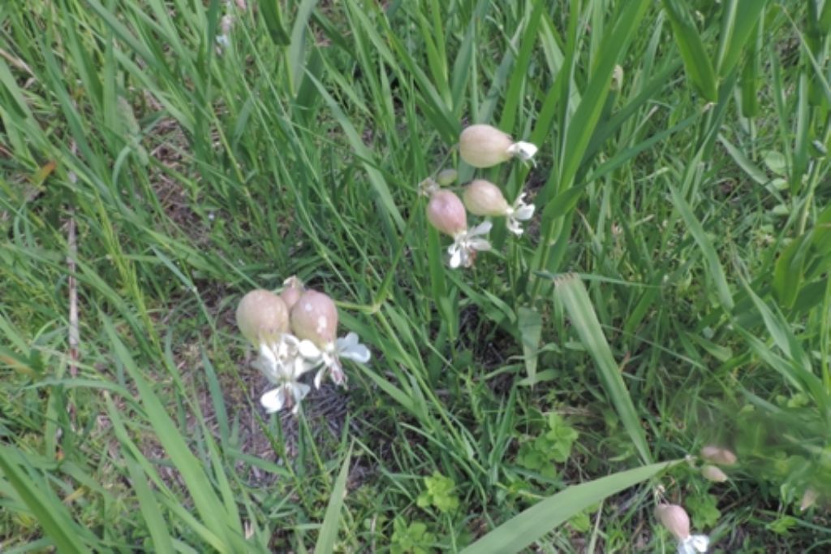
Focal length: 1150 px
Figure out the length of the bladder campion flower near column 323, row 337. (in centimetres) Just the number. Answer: 2.6
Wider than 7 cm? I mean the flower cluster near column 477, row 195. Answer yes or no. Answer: no
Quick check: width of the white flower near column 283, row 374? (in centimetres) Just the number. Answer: 1.9
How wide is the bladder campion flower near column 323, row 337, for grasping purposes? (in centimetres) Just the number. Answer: 1.5
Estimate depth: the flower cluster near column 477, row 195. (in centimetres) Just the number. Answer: 31.8
